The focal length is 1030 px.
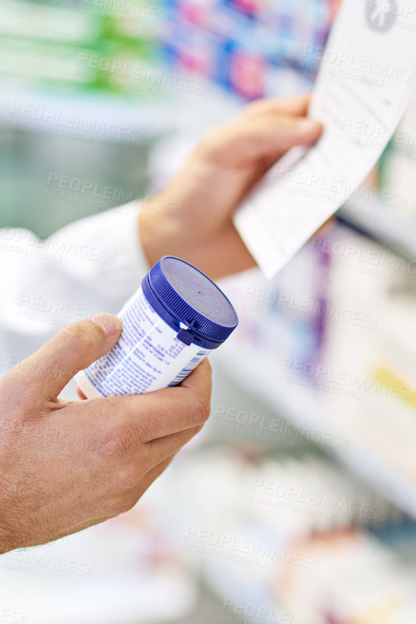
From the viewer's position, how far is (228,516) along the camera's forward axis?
2.16m

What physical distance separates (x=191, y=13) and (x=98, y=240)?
876mm

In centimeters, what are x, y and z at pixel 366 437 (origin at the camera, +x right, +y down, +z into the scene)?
(27, 21, 175)

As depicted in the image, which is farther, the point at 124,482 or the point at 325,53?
the point at 325,53

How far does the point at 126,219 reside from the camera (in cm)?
140

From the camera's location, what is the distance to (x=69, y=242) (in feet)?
4.69

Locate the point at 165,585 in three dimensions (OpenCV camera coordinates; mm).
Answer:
(-103, 669, 2499)

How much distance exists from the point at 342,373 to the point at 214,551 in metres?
0.60

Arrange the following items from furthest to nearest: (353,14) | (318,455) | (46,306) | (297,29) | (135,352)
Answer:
(318,455)
(297,29)
(46,306)
(353,14)
(135,352)

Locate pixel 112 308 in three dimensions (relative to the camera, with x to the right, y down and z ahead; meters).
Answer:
(-0.13, -0.01, 1.43)

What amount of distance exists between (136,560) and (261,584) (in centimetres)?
54

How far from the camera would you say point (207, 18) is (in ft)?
6.73

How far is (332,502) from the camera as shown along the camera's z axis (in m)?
2.02

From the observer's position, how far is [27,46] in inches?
93.8

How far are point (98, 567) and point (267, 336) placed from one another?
839mm

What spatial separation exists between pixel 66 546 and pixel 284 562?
74 cm

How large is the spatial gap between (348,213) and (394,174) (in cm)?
19

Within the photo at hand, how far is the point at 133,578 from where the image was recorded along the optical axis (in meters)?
2.50

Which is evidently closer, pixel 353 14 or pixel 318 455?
pixel 353 14

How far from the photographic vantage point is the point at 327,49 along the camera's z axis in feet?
3.98

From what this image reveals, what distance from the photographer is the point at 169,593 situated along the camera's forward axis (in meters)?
2.48

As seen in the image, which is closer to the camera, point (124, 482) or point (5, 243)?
point (124, 482)

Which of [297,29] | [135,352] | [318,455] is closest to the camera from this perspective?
[135,352]
